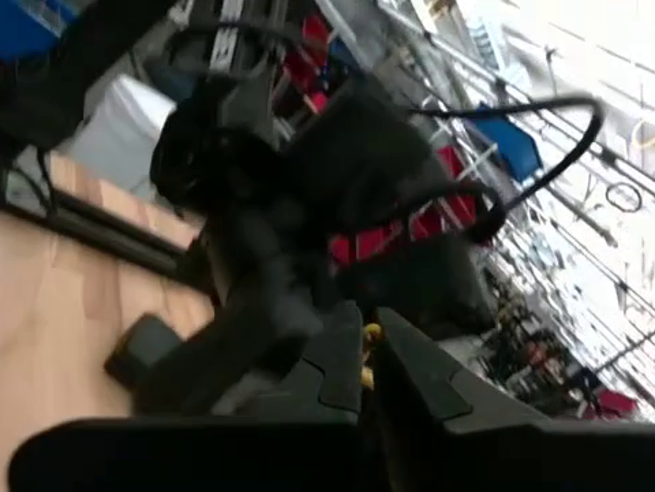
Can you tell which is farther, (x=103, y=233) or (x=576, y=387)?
(x=576, y=387)

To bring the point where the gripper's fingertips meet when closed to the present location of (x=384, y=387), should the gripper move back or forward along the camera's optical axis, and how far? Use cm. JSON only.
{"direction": "back", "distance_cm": 2.4}

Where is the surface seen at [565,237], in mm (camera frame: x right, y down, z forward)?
(2377, -88, 4396)

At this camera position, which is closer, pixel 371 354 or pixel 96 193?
pixel 371 354

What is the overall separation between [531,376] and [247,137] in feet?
15.691

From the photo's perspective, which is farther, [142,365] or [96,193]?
[96,193]

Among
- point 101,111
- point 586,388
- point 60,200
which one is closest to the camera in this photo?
point 60,200

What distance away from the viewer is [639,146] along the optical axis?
3.535m

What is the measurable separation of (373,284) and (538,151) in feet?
10.618

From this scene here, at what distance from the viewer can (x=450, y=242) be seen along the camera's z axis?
190 mm

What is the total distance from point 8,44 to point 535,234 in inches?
176.60

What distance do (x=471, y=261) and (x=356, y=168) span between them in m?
0.069

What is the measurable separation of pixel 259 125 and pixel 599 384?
470.5 centimetres

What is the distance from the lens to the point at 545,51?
13.456 feet

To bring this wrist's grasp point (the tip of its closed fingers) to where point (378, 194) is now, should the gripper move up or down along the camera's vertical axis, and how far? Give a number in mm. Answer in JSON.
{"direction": "up", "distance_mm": 44}

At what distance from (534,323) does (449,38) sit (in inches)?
123.25

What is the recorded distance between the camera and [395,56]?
5038 mm

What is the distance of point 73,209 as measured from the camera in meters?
0.569

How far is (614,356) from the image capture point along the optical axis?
13.069 feet

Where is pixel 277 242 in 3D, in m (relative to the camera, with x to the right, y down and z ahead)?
(-0.024, -0.002, 0.216)

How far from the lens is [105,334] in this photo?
19.52 inches

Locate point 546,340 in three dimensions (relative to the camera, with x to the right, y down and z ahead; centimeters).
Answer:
(219.1, 95.0, 439.9)

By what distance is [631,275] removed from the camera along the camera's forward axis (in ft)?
13.093

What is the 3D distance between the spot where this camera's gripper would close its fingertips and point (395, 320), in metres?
0.014

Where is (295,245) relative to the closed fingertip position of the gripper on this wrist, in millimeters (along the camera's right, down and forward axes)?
(-26, -19, 108)

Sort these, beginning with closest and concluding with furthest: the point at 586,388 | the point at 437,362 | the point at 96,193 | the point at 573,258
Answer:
the point at 437,362, the point at 96,193, the point at 586,388, the point at 573,258

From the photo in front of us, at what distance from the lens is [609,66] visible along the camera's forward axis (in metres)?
3.616
